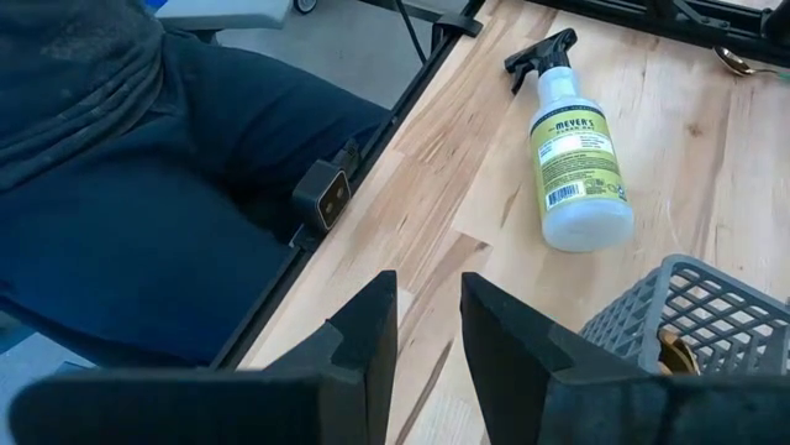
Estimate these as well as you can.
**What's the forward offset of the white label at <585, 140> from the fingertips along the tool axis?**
The white label at <585, 140>: 9.3 inches.

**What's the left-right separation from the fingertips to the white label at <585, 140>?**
Looks like 5.8 inches right.

